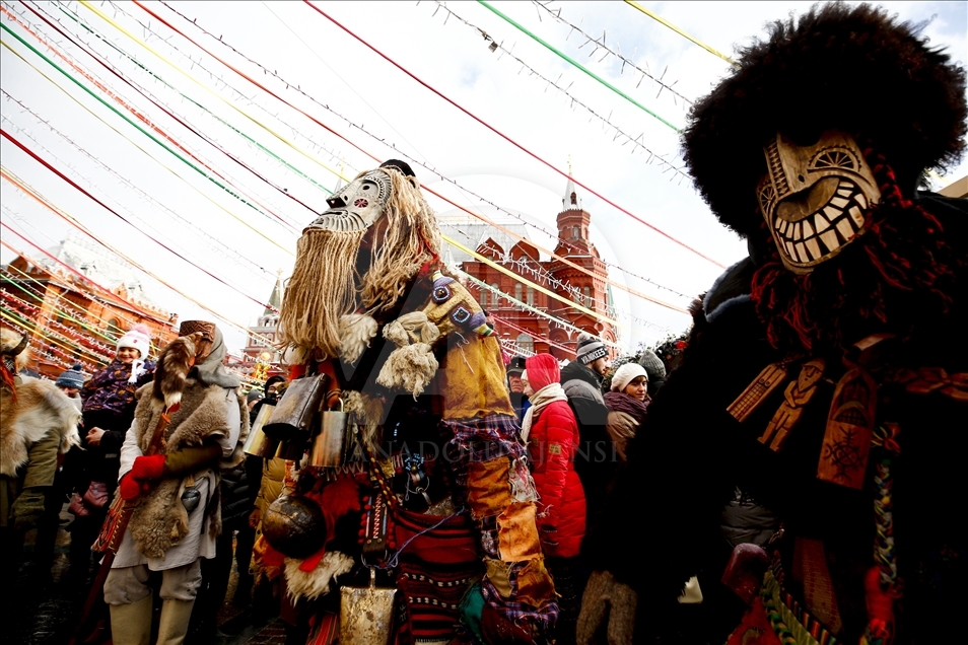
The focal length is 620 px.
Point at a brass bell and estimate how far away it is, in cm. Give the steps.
Pixel: (330, 439)
Endpoints: (322, 466), (342, 402)
Span in the image = sqrt((342 - 322)^2 + (466 - 402)^2) = 67 px
Physical span: about 16.2 cm
Depth = focal length * physical span / span in the image = 620 * 16.2 / 67 = 149.9 cm
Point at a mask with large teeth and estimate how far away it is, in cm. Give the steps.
Pixel: (815, 198)
Endpoints: (801, 273), (829, 131)
Span in the image = sqrt((829 - 801)^2 + (273 - 131)^2) = 145 px
Physical span: about 24.9 cm
Depth = focal length * physical span / span in the image = 620 * 24.9 / 145 = 106.5 cm
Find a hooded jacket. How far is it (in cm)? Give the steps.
Pixel: (556, 468)
Endpoints: (544, 354), (564, 557)
Span in the image = sqrt((564 - 544)^2 + (557 - 354)^2) = 204 px
Physical span: about 83.2 cm
Depth = focal length * physical span / span in the image = 620 * 83.2 / 204 = 252.9 cm
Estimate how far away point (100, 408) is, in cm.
338.5
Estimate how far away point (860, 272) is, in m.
1.02
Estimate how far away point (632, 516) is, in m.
1.27
